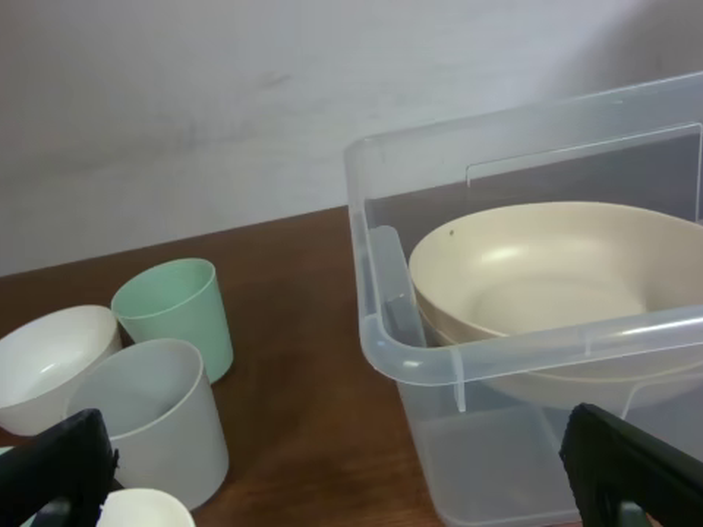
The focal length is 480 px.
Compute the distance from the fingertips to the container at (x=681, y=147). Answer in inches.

about 16.8 inches

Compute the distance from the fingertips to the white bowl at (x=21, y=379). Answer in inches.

about 16.2 inches

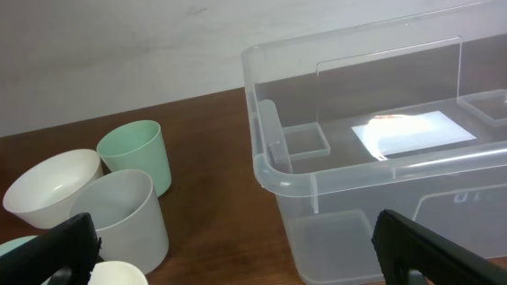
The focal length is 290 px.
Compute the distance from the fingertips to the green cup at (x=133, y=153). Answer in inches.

about 9.8 inches

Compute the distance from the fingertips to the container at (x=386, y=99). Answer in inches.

about 15.5 inches

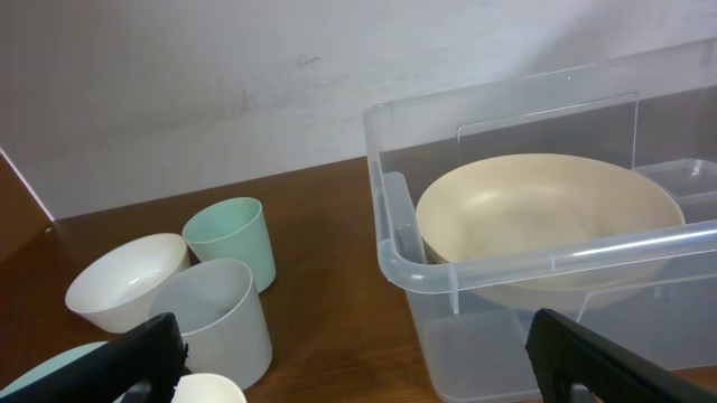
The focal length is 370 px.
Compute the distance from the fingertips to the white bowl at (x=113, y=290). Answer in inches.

about 16.2 inches

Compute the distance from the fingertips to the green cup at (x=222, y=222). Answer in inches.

about 12.3 inches

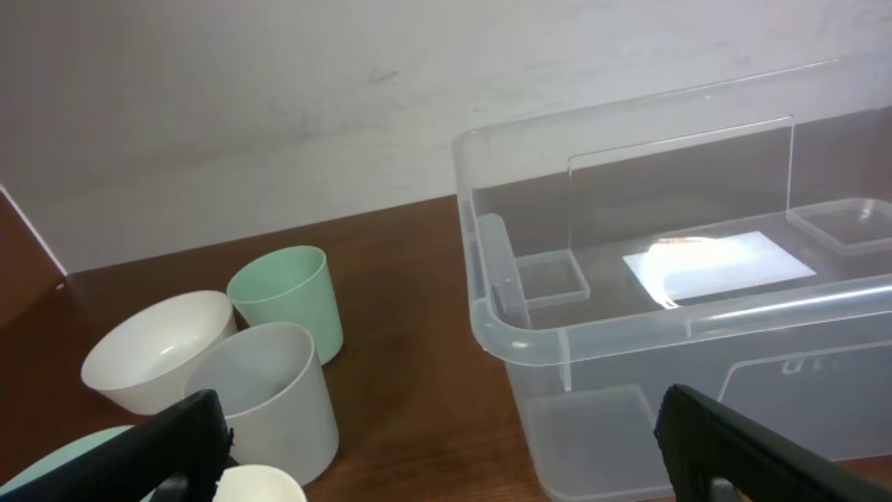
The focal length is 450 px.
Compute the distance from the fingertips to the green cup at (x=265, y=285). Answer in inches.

about 12.3 inches

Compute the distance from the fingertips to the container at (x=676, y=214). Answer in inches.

about 15.5 inches

